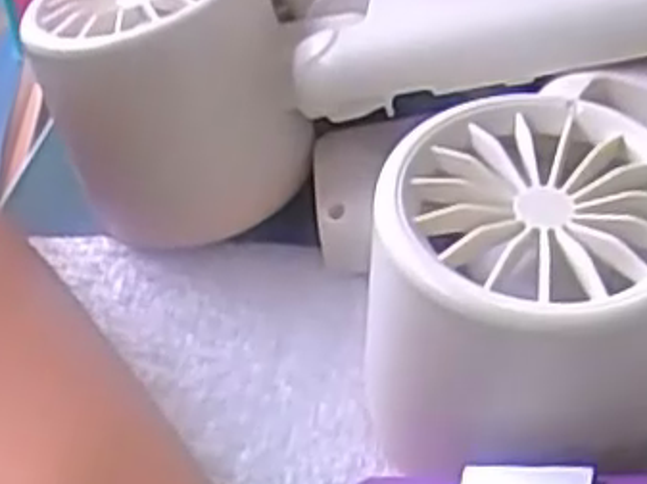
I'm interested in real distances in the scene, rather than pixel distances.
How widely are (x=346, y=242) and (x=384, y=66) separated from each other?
0.131ft

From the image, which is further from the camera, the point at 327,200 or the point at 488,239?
the point at 327,200

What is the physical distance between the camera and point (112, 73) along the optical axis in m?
0.253

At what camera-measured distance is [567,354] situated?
17.9 cm

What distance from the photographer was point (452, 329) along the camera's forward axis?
0.182 meters

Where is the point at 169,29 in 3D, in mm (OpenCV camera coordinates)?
(-32, -44, 249)

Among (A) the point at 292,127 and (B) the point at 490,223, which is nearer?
(B) the point at 490,223

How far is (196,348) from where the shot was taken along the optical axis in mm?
250

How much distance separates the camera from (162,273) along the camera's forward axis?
27.0 centimetres

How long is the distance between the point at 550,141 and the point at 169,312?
9.4 centimetres

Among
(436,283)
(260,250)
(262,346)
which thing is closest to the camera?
(436,283)

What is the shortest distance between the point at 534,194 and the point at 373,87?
0.062m

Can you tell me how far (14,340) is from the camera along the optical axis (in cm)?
17.3

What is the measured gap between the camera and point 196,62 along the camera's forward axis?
0.833ft

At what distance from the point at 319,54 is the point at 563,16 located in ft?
0.169

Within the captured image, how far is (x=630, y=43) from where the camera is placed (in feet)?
0.773

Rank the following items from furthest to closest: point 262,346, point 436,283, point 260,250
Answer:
point 260,250
point 262,346
point 436,283

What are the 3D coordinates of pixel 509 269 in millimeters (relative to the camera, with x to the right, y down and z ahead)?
(30, 4, 191)

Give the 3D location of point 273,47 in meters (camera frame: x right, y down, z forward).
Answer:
(-0.011, -0.043, 0.262)

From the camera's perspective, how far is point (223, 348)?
248 millimetres

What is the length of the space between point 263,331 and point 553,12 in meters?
0.088

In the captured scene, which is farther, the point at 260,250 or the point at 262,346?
the point at 260,250

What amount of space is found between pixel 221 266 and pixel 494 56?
0.077 m
